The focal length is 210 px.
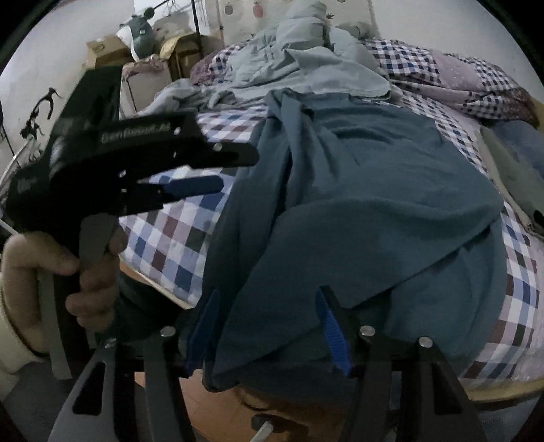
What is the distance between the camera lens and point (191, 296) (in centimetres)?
21.5

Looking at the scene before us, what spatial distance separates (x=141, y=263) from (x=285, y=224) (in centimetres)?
21.7

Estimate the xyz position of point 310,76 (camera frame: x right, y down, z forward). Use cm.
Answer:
(12.2, -45.5, 46.2)

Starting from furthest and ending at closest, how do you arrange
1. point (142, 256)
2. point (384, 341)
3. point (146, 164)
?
point (142, 256)
point (146, 164)
point (384, 341)

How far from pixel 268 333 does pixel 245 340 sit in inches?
0.71

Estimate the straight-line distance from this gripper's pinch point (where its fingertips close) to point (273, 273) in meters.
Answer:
0.022

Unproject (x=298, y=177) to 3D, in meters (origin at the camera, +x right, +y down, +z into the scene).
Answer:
(0.027, -0.052, 0.183)

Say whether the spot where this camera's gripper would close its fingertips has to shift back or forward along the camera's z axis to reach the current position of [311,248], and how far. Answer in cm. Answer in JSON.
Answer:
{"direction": "forward", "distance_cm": 2.6}

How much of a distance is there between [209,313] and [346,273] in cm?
10.3

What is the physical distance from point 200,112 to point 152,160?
0.482 meters

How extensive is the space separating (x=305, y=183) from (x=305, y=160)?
0.029 meters

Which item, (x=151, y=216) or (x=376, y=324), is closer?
(x=376, y=324)

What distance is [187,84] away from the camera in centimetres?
46.4

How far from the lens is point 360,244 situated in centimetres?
15.2

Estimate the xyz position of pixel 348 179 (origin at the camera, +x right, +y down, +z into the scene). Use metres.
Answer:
(0.073, -0.052, 0.176)

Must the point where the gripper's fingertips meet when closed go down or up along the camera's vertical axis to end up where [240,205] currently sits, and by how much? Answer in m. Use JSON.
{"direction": "up", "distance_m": 0.062}

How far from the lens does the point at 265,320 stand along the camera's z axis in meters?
0.139

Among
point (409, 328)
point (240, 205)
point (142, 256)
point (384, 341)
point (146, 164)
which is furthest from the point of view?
point (142, 256)

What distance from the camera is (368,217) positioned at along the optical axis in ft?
0.507

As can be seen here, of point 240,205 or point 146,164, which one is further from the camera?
point 240,205

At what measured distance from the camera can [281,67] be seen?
0.494 metres

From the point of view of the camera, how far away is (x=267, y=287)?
146 mm

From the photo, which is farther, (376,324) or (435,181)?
(435,181)

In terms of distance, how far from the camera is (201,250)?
0.715ft

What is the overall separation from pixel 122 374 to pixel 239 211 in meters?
0.146

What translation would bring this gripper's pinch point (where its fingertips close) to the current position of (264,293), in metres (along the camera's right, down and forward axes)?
(-0.004, 0.005, 0.015)

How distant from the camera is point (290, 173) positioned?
19.2 cm
